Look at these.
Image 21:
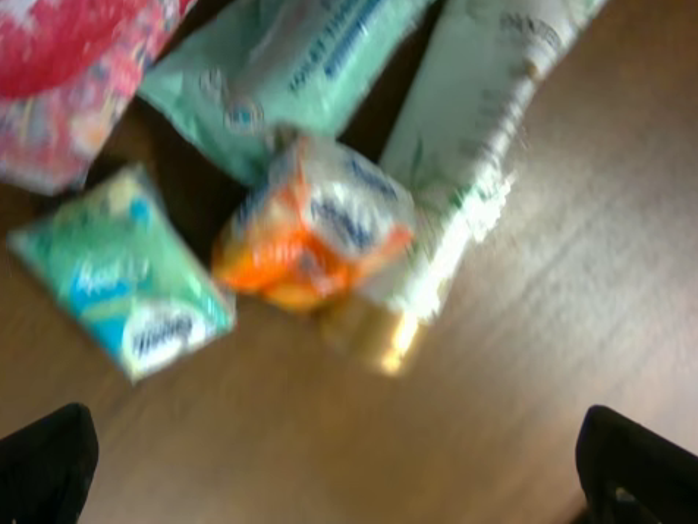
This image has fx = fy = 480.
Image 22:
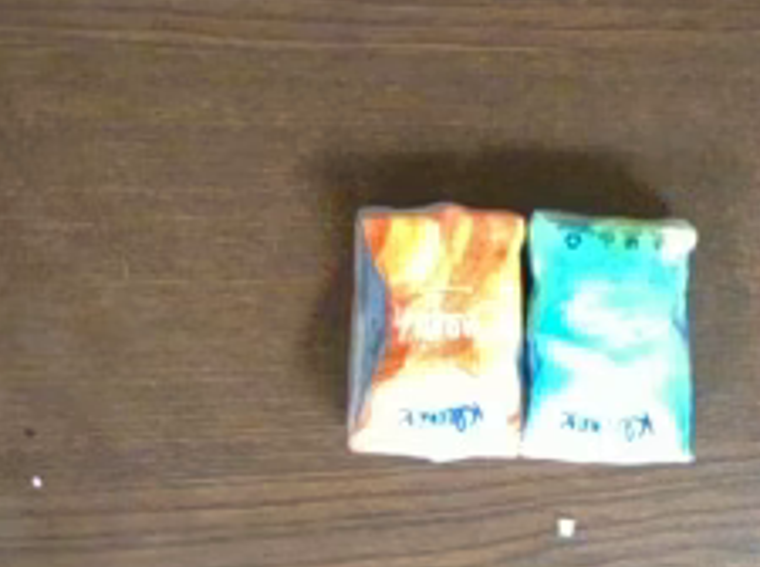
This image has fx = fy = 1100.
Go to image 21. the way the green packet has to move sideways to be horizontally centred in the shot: right.
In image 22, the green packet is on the right.
